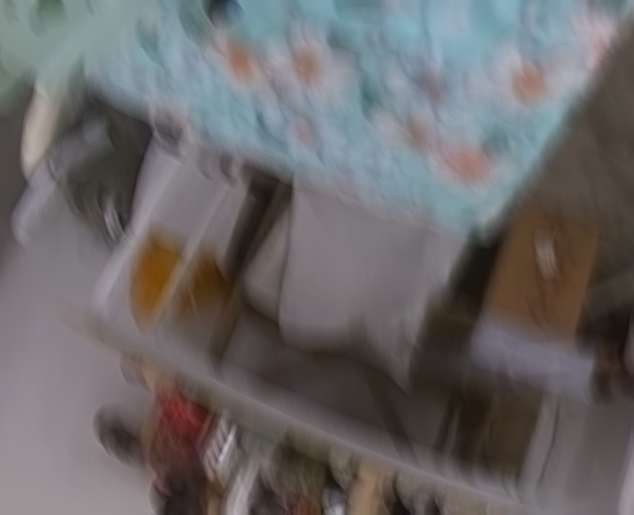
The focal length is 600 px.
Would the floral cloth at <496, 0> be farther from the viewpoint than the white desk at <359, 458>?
no
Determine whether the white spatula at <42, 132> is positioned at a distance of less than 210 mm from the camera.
no
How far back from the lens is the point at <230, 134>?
It's roughly 503 mm from the lens.
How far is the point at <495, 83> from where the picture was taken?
Around 329 mm.
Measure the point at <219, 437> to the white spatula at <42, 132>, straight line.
~1252 mm
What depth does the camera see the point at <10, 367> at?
It's roughly 2218 mm from the lens.
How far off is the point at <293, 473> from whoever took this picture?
Maybe 1342 mm.
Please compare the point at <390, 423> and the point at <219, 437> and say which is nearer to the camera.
the point at <219, 437>
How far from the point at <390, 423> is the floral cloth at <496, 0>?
1865 mm
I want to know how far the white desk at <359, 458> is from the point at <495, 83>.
About 840 mm.
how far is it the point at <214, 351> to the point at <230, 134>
About 1582 mm apart.
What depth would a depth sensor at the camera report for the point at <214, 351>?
Somewhere near 2002 mm.
